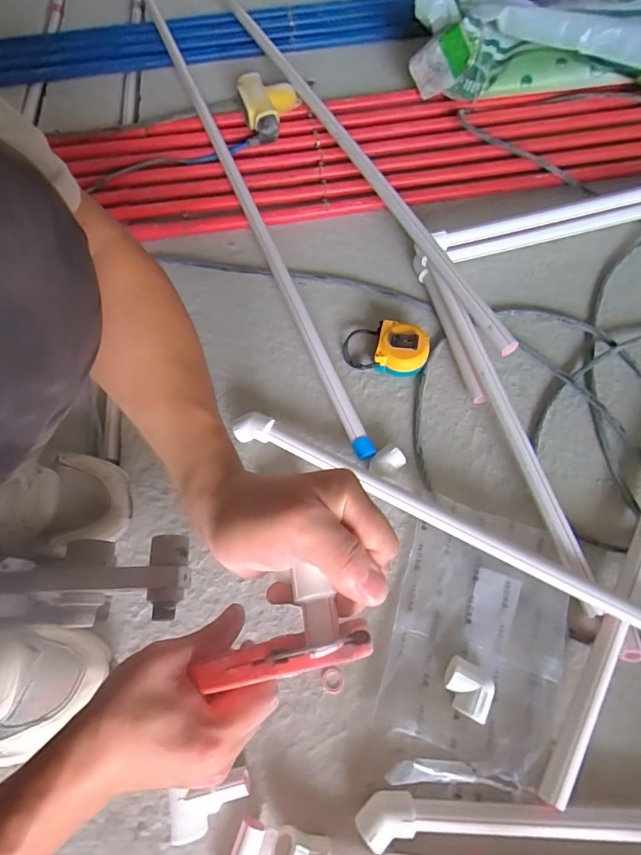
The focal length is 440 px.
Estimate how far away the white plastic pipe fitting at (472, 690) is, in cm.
40.3
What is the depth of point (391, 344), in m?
0.537
